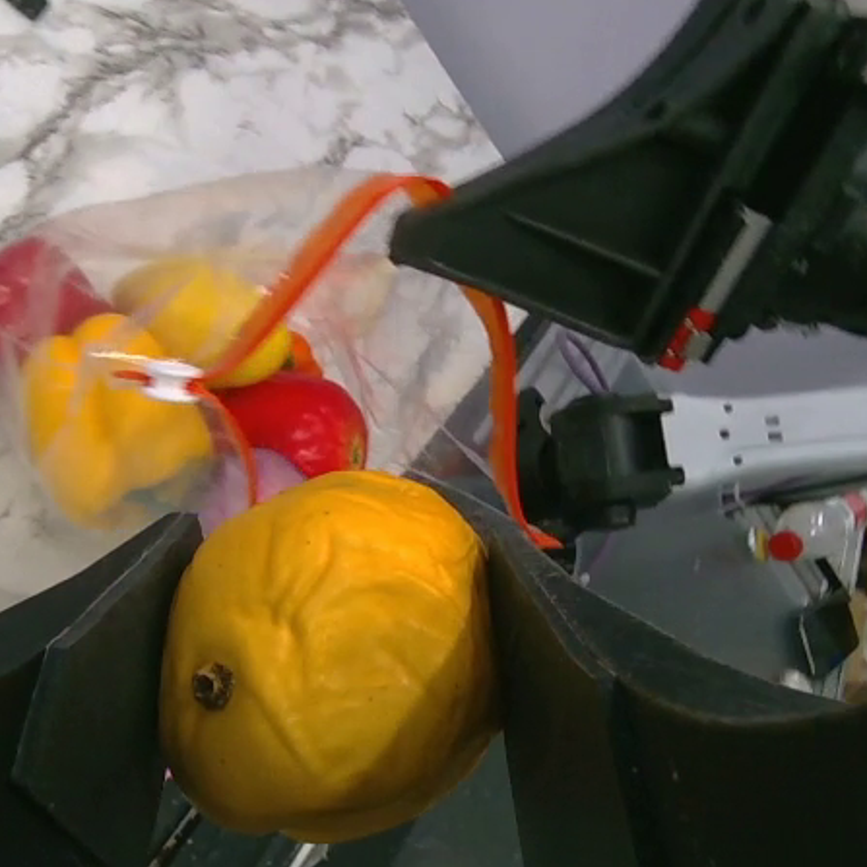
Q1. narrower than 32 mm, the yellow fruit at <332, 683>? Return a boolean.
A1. False

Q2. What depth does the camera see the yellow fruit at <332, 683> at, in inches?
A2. 4.1

